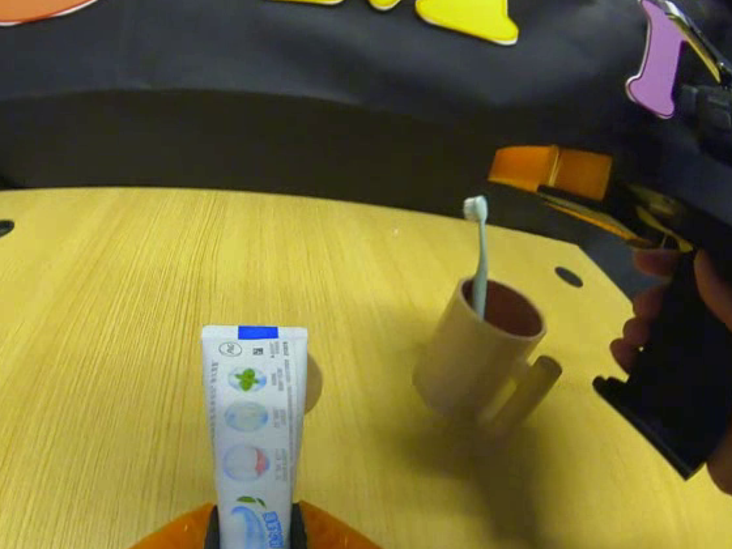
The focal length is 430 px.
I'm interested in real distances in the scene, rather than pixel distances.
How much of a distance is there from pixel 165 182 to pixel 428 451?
48.4cm

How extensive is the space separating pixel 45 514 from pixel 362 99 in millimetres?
575

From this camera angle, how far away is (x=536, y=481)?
0.270 m

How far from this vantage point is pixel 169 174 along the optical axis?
19.75 inches

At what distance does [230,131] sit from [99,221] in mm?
207

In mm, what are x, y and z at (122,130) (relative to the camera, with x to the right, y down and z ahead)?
(-290, -227, 442)

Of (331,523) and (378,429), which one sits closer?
(331,523)

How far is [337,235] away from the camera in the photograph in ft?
1.664

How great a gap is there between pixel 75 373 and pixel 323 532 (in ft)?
0.777

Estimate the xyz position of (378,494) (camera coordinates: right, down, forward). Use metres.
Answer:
(0.015, 0.154, 0.230)

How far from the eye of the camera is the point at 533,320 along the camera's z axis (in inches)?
11.82

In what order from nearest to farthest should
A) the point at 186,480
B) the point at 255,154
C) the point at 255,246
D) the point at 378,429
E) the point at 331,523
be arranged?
1. the point at 331,523
2. the point at 186,480
3. the point at 378,429
4. the point at 255,246
5. the point at 255,154

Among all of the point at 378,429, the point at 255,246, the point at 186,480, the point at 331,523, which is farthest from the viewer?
the point at 255,246

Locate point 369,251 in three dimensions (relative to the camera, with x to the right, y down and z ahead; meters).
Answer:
(0.005, -0.031, 0.493)

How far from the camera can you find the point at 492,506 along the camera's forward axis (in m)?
0.242

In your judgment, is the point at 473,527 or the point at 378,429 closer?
the point at 473,527

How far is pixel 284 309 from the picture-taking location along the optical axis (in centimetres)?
36.3

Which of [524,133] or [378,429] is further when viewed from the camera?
[524,133]

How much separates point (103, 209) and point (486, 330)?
1.503 ft

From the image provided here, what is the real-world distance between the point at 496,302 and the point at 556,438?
0.144 meters

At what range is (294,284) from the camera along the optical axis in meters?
0.398

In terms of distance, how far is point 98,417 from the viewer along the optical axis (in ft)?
0.708

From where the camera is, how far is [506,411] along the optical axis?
0.277m
